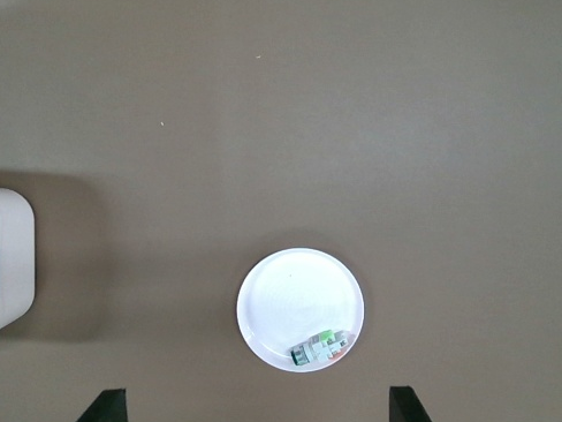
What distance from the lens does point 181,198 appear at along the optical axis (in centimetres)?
65.9

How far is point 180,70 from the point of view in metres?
0.65

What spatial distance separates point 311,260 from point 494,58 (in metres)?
0.38

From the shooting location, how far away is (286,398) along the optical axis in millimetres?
665

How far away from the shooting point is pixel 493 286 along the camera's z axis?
64.2cm

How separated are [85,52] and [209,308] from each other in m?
0.41

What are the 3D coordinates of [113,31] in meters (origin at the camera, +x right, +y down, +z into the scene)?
(-0.239, -0.256, 0.651)

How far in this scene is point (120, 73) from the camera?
65.3 cm

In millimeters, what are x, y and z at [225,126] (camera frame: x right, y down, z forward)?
(-80, -121, 650)

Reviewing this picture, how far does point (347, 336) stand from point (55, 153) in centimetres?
50.5

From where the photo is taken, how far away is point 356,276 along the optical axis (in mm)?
652

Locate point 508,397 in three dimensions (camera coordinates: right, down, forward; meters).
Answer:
(0.344, 0.281, 0.649)

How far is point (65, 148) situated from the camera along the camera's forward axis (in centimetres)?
66.2

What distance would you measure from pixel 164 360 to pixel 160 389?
0.154 ft

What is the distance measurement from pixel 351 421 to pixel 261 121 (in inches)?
18.47

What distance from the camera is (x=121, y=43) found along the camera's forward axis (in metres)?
0.65

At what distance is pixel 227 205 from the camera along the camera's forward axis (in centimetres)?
65.6

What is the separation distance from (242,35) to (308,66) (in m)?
0.10
